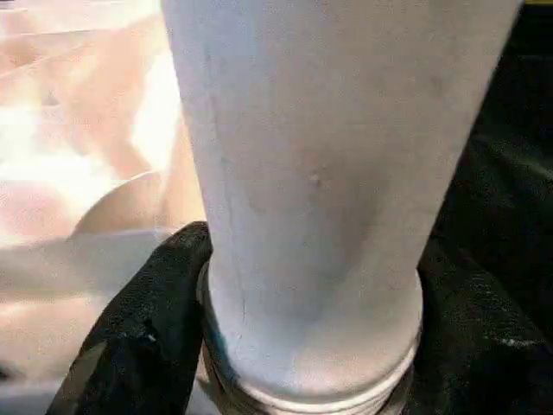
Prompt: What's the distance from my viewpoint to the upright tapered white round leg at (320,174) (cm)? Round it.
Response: 5 cm.

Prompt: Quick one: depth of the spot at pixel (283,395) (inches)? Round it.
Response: 3 in.

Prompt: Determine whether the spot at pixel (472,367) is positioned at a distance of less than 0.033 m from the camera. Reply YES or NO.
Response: NO.

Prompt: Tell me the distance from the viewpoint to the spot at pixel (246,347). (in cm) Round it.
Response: 7 cm.

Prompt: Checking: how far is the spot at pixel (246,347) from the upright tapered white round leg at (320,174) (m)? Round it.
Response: 0.05 m.

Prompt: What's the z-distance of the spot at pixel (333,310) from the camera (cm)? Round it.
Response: 6 cm.

